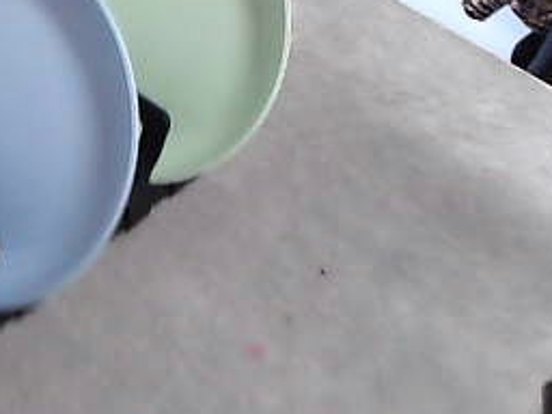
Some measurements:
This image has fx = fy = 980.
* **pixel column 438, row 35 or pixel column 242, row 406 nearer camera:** pixel column 242, row 406
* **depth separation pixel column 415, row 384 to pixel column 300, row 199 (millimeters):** 94
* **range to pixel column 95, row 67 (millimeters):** 482
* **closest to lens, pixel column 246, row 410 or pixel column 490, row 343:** pixel column 246, row 410
